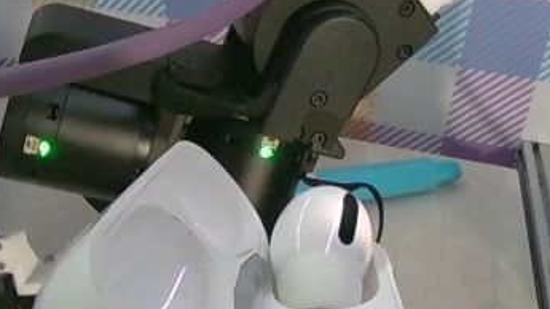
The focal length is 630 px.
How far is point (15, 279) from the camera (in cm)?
28.1
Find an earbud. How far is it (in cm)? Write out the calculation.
Location: (322, 239)
Opposite edges: (270, 248), (372, 248)
Size in pixels = 372 - 270 = 102 px
Actual size ≈ 1.4 cm
Depth = focal length × actual size / size in pixels = 630 × 1.4 / 102 = 8.6 cm
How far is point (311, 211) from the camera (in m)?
0.088
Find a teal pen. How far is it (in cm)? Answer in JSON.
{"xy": [413, 176], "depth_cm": 59.5}
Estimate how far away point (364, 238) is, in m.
0.089
